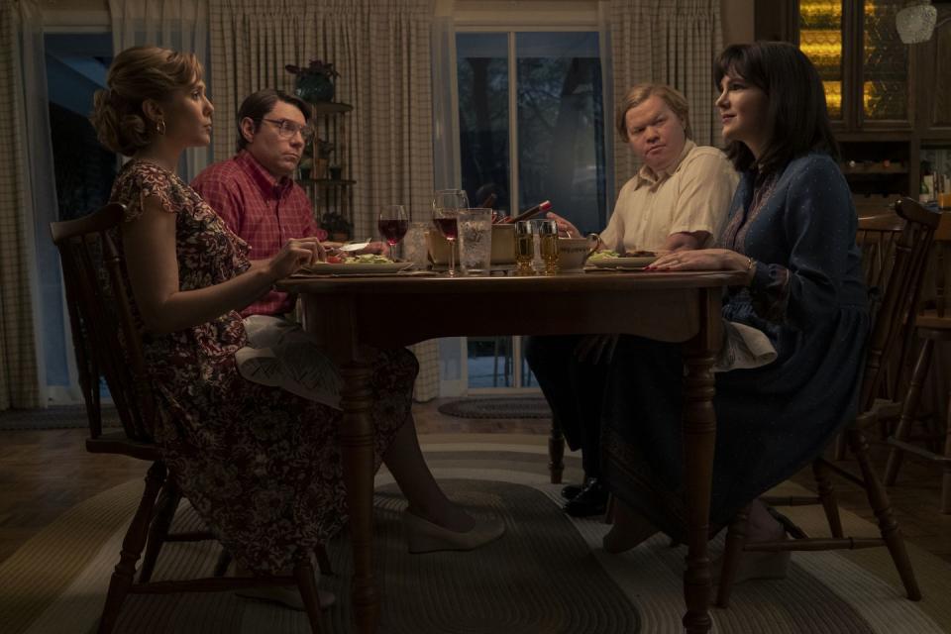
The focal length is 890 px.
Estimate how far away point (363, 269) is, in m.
1.64
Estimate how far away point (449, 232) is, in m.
1.82
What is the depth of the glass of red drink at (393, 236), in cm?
191.9
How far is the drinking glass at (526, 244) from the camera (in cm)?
169.7
